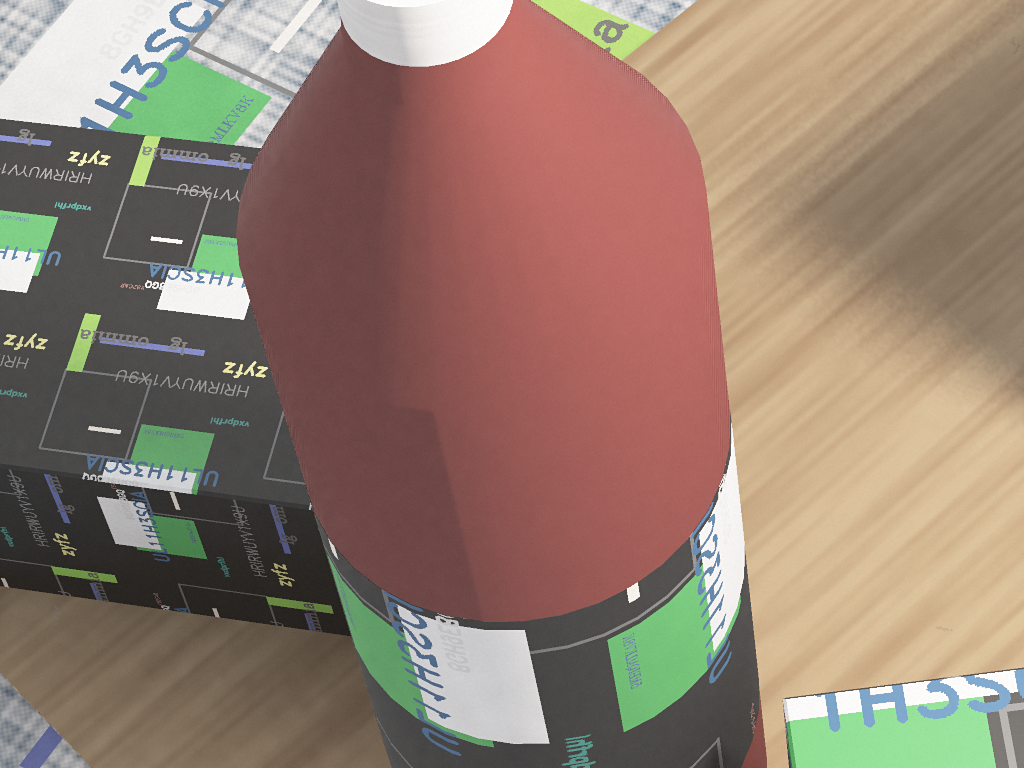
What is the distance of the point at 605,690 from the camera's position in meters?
0.723

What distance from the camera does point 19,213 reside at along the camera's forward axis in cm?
87.9

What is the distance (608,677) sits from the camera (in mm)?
719

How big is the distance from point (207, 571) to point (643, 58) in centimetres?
20.3

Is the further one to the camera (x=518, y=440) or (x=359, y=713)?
(x=359, y=713)

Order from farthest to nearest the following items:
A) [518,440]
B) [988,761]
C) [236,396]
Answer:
1. [236,396]
2. [988,761]
3. [518,440]

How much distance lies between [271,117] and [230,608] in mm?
160

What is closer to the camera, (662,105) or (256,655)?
(662,105)

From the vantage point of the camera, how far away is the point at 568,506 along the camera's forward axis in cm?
66.1

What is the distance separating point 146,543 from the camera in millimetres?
855

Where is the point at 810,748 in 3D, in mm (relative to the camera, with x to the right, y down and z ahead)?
(63, 77, 742)

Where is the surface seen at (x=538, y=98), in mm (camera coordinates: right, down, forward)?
(5, -49, 608)

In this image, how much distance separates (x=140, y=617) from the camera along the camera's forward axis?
2.900 feet

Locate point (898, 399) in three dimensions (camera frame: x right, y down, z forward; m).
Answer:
(0.098, 0.004, 0.895)

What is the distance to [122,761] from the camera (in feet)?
2.828

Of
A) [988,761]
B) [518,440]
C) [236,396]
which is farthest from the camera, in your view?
[236,396]

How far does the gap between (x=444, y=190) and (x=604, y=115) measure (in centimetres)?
3.5

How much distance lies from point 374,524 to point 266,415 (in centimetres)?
16.5

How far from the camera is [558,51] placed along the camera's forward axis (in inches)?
24.23

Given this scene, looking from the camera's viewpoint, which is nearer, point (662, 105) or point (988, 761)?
point (662, 105)

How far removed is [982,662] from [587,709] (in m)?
0.159

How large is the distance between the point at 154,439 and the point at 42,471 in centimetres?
2.8

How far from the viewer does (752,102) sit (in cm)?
95.1
